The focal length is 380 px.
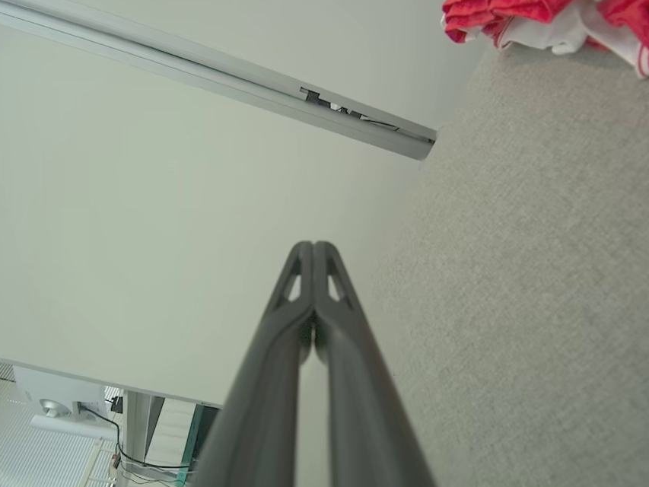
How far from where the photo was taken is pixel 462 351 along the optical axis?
0.24 meters

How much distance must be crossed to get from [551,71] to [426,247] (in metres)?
0.16

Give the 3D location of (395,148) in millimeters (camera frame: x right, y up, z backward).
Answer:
(133, 180, -701)

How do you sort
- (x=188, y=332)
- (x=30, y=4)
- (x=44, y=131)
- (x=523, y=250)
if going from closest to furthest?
(x=523, y=250) → (x=30, y=4) → (x=44, y=131) → (x=188, y=332)

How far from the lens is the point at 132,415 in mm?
1243

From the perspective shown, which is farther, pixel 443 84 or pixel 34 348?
pixel 34 348

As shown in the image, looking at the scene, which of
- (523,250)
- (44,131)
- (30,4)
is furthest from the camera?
(44,131)

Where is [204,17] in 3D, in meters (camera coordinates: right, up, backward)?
(-0.186, 0.351, -0.559)

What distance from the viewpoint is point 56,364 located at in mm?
1092

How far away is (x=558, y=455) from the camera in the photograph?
163 millimetres

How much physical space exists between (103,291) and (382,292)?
80.5 centimetres

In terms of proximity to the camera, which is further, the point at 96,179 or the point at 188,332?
the point at 188,332

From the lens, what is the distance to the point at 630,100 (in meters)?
0.17

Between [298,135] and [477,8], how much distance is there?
0.49m

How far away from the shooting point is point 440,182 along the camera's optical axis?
0.35 meters

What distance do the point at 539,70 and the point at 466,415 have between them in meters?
0.23

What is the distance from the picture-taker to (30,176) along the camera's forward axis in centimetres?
72.0

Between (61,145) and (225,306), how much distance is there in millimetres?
500

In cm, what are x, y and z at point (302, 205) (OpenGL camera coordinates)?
(-4.6, 8.0, -77.0)

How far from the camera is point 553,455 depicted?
16.6 centimetres

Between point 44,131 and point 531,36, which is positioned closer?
point 531,36

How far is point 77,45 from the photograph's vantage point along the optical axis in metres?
0.58

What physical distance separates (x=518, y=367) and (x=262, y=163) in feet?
1.97
